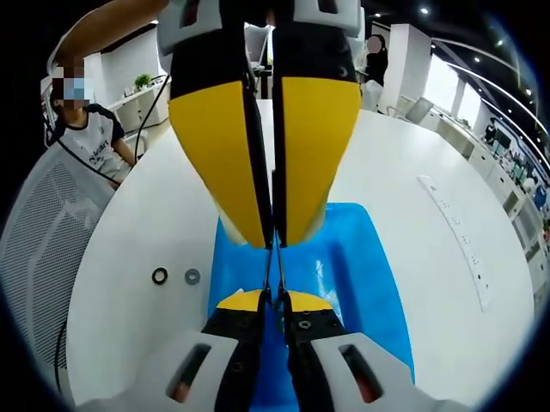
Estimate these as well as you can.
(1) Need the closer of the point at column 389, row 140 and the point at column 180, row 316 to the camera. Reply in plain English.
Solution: the point at column 180, row 316
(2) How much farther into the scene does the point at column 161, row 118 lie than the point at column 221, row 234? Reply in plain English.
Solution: Approximately 234 cm.
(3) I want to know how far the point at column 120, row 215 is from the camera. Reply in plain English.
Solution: It's about 19 cm away.
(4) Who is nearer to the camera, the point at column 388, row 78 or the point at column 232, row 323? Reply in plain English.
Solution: Pretty sure it's the point at column 232, row 323.
